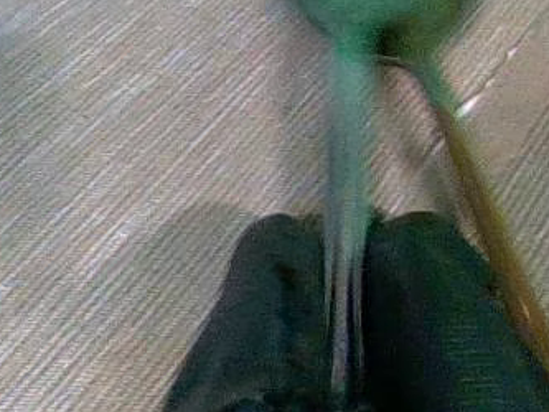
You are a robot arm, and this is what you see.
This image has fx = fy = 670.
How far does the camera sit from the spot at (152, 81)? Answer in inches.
4.8 inches
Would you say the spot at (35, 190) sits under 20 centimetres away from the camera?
yes
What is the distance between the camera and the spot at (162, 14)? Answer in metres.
0.131 metres
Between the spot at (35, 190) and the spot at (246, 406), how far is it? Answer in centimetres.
6.4 centimetres
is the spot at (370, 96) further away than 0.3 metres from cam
no
